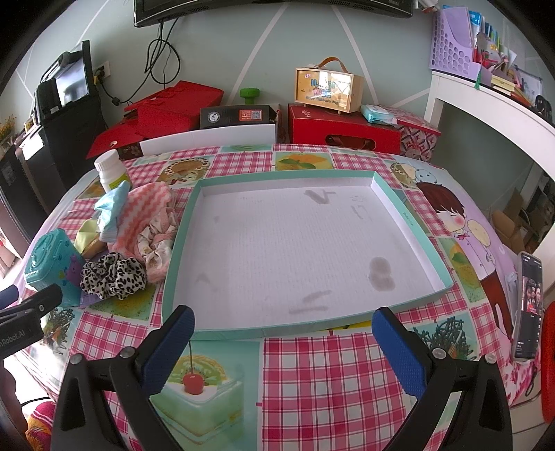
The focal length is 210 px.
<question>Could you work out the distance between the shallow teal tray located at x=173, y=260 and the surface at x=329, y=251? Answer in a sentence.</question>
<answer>In the real scene, the shallow teal tray located at x=173, y=260 and the surface at x=329, y=251 are separated by 17.3 centimetres, point to point.</answer>
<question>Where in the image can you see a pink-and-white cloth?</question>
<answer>x=147, y=212</answer>
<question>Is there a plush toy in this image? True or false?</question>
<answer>False.</answer>
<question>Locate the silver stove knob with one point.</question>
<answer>I'd need a view that shows the silver stove knob, and this one doesn't.</answer>
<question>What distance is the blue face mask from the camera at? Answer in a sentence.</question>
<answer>The blue face mask has a depth from the camera of 18.8 centimetres.</answer>
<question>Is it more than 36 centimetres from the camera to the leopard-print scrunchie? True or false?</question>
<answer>False.</answer>
